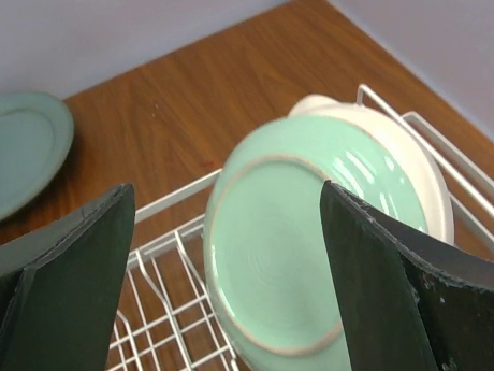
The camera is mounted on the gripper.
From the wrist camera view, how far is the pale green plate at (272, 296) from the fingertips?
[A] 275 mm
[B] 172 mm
B
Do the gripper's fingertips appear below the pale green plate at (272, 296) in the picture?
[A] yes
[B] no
B
